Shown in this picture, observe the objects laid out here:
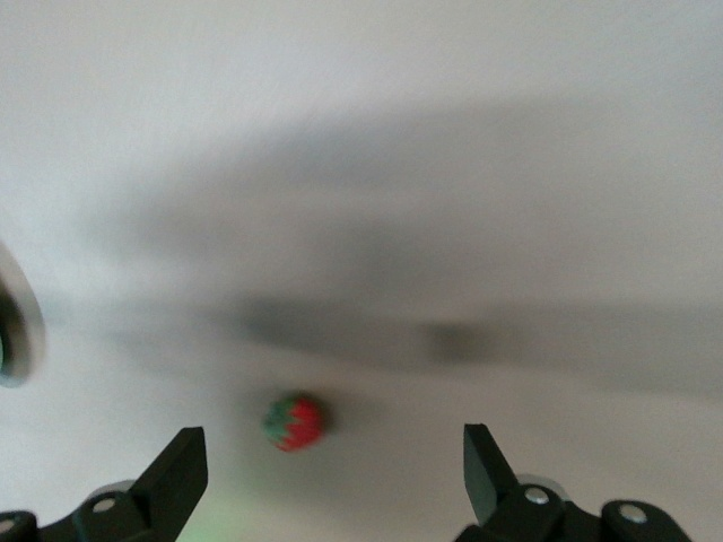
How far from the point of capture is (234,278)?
260 mm

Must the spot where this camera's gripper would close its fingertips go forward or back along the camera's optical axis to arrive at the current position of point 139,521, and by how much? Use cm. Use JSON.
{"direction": "back", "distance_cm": 6.7}

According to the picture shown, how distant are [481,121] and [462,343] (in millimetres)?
103

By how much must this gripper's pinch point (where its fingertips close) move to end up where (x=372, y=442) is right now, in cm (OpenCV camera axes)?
(1.6, 4.2, 9.8)

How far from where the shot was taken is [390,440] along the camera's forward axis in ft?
0.838

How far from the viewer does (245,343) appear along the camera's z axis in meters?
0.276

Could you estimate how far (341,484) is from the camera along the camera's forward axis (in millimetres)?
288

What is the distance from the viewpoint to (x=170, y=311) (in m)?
0.296

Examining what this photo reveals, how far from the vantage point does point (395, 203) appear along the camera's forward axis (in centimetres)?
20.1

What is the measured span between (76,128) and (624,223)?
1.005ft

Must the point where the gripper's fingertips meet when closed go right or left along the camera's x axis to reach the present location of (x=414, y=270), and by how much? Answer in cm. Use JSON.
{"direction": "right", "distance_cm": 3.5}

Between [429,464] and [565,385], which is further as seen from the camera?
[429,464]

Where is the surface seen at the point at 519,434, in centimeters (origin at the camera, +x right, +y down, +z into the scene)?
(7.9, 8.2, 22.1)

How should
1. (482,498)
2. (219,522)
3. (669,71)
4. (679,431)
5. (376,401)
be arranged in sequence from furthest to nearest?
(219,522), (376,401), (679,431), (669,71), (482,498)

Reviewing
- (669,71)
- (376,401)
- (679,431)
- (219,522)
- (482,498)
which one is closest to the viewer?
(482,498)

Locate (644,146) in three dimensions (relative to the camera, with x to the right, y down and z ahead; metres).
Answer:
(0.101, -0.046, 0.157)

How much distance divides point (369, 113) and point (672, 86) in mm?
111

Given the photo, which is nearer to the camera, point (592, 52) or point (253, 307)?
point (592, 52)

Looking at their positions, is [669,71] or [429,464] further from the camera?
[429,464]

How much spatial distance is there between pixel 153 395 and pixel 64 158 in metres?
0.184

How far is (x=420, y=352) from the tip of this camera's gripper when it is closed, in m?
0.076

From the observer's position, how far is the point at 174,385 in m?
0.325

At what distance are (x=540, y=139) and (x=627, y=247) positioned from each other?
55 mm

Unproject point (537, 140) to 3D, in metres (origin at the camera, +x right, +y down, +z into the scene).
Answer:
(0.067, -0.051, 0.169)

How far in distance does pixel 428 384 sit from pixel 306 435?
84 mm

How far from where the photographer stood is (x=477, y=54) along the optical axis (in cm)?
16.6

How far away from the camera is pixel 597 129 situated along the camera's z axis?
16.1 centimetres
